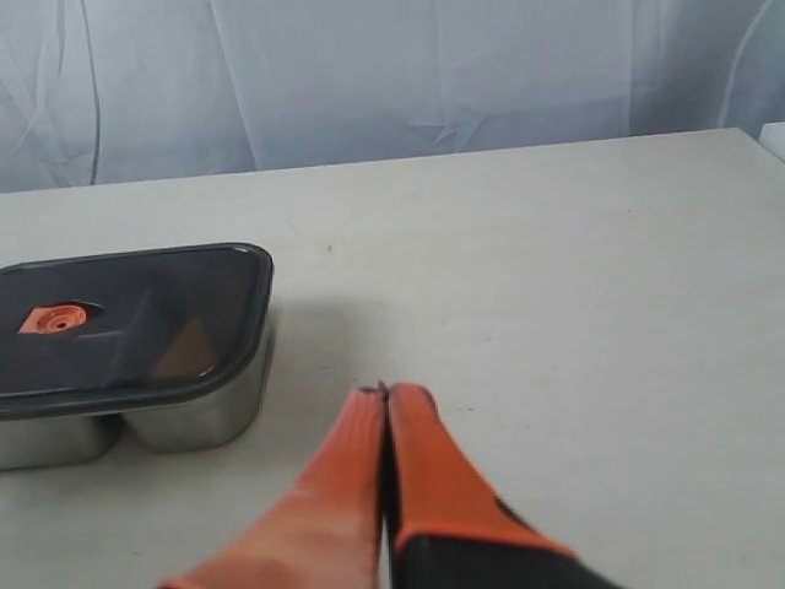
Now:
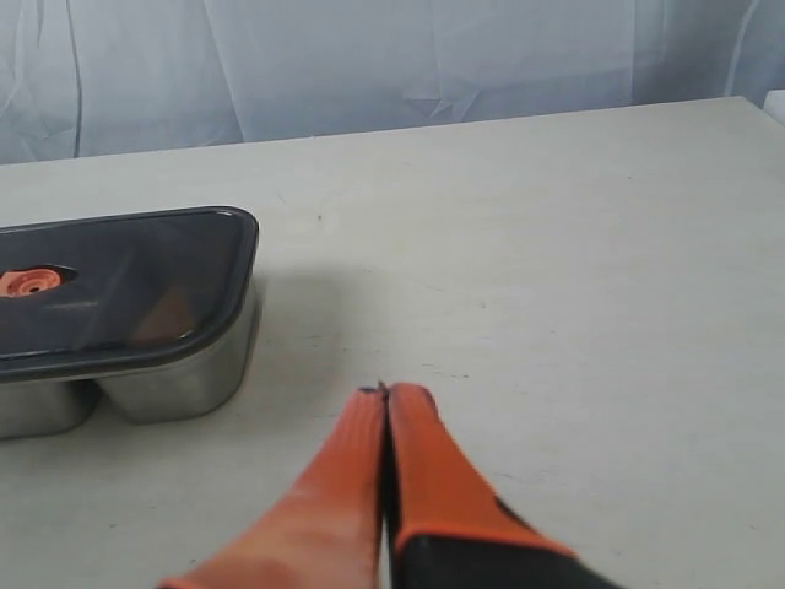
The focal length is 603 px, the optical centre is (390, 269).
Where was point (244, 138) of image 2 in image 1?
[257, 165]
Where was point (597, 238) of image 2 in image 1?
[597, 271]
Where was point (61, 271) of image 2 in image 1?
[87, 308]
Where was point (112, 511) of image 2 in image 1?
[135, 539]
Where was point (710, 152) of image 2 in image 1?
[707, 184]
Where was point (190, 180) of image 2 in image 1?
[204, 209]
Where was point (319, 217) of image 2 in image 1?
[329, 247]
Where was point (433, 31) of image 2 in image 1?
[439, 62]
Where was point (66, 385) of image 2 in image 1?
[92, 419]
